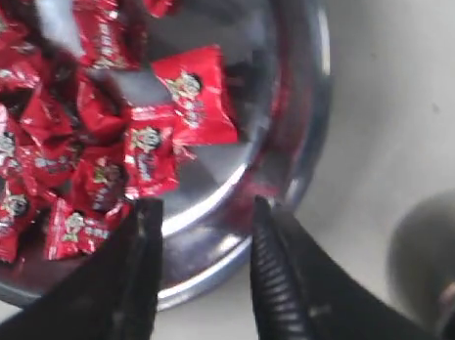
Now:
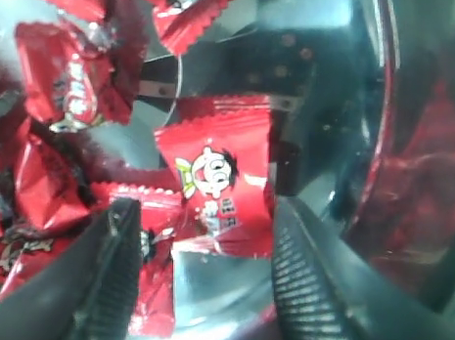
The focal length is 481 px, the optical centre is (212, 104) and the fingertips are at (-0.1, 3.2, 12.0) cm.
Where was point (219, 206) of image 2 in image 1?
[195, 105]
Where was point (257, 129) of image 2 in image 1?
[210, 59]
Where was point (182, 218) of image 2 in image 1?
[174, 123]
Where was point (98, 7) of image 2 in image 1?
[114, 0]
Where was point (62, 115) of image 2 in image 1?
[99, 57]
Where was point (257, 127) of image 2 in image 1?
[210, 58]
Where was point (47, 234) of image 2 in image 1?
[98, 140]
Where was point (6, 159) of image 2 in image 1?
[71, 95]
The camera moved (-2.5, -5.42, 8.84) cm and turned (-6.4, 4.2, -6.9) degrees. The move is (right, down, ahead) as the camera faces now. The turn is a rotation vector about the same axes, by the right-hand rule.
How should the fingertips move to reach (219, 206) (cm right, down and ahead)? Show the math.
Same point in image 1: (195, 105)
Lens distortion: small
Corrected for the turn = (195, 105) rotated by (6.4, -4.2, 6.9) degrees = (163, 47)
Parallax in y = 47 − 206 = -159 px
Pixels from centre = 47 − 104 = -57 px
Depth = (focal length × move down − pixels from centre × move ahead) / parallax = (481 × (-5.42) − (-57) × 8.84) / (-159) = (-2607.02 − (-503.88)) / (-159) = -2103.14 / (-159) = 13.2 cm
Right of the camera = (x − centre x) × depth / focal length = (219 − 212) × 13.2 / 481 = 0.2 cm
Down from the camera = (y − centre y) × depth / focal length = (206 − 104) × 13.2 / 481 = 2.8 cm
From the fingertips = (right, down, depth) − fingertips = (0.2, 2.8, 13.2) − (-0.1, 3.2, 12.0) = (0.3, -0.4, 1.2) cm
Would the fingertips close on that exact spot? maybe
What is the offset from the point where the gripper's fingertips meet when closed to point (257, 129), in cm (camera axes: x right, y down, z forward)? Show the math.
Same point in image 1: (210, 59)
Lens distortion: small
Corrected for the turn = (210, 59) rotated by (6.4, -4.2, 6.9) degrees = (183, 2)
Parallax in y = 2 − 129 = -127 px
Pixels from centre = 2 − 104 = -102 px
Depth = (focal length × move down − pixels from centre × move ahead) / parallax = (481 × (-5.42) − (-102) × 8.84) / (-127) = (-2607.02 − (-901.68)) / (-127) = -1705.34 / (-127) = 13.4 cm
Right of the camera = (x − centre x) × depth / focal length = (257 − 212) × 13.4 / 481 = 1.3 cm
Down from the camera = (y − centre y) × depth / focal length = (129 − 104) × 13.4 / 481 = 0.7 cm
From the fingertips = (right, down, depth) − fingertips = (1.3, 0.7, 13.4) − (-0.1, 3.2, 12.0) = (1.4, -2.5, 1.4) cm
Would the fingertips close on that exact spot? no
